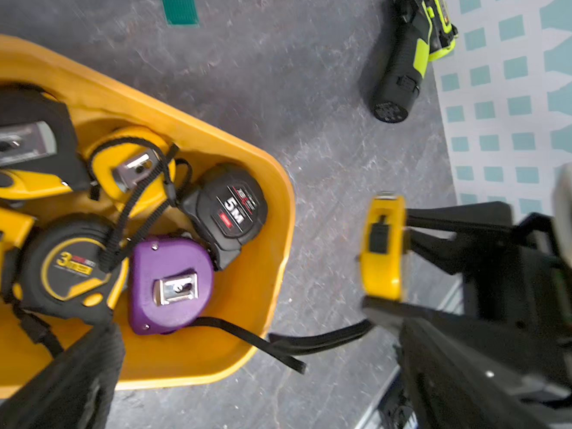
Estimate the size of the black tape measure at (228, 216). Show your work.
Physical size: about 6.7 cm
Edge pixels: (195, 183), (251, 239)
Size in pixels = sqrt((251 - 195)^2 + (239 - 183)^2) = 79 px
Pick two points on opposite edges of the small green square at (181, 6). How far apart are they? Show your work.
Physical size: about 2.9 cm
Edge pixels: (164, 10), (195, 4)
Size in pixels = sqrt((195 - 164)^2 + (10 - 4)^2) = 32 px
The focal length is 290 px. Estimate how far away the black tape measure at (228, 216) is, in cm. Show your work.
Depth = focal length * physical size / size in pixels = 290 * 6.7 / 79 = 24.6 cm
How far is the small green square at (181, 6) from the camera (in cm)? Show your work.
Depth = focal length * physical size / size in pixels = 290 * 2.9 / 32 = 26.3 cm
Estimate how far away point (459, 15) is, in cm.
50.8
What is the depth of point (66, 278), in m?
0.184
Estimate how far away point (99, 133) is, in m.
0.221
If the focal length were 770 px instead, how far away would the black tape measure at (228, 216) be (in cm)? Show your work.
Depth = focal length * physical size / size in pixels = 770 * 6.7 / 79 = 65.3 cm
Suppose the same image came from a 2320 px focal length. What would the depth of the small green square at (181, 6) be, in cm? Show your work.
Depth = focal length * physical size / size in pixels = 2320 * 2.9 / 32 = 210.2 cm
